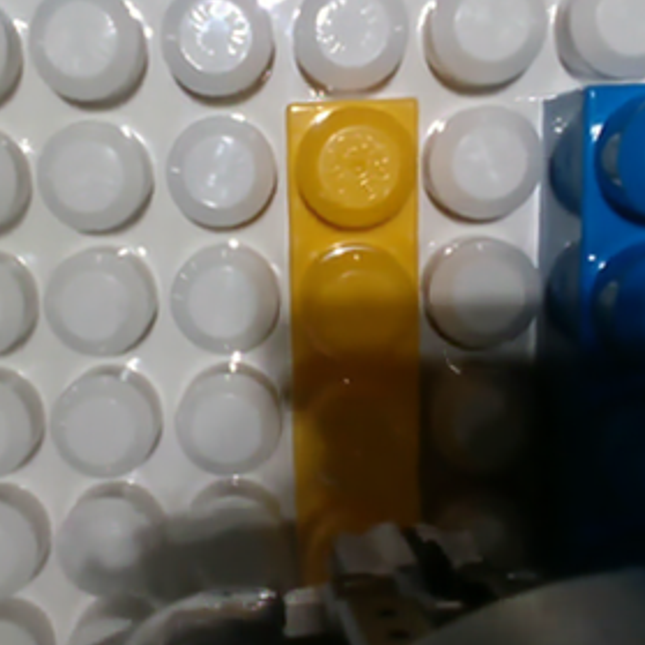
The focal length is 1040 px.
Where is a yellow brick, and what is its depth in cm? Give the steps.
Position in the image: (352, 139)
Edge pixels: (293, 341), (418, 340)
Apparent size = sqrt((418 - 293)^2 + (341 - 340)^2) = 125 px
Physical size: about 3.0 cm
Distance from the camera = focal length * physical size / apparent size = 1040 * 3.0 / 125 = 25.0 cm
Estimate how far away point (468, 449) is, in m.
0.26
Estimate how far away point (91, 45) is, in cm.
24.9
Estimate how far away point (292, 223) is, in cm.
25.2
